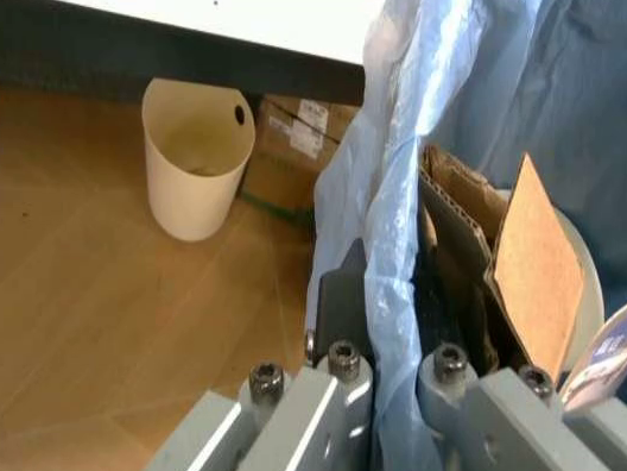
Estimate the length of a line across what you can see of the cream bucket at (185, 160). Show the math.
Physical size ≈ 21.3 cm
Endpoints: (145, 160), (247, 160)
Apparent size = 247 − 145 = 102 px
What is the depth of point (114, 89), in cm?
97.5
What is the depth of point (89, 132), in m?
0.934
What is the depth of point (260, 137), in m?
0.933
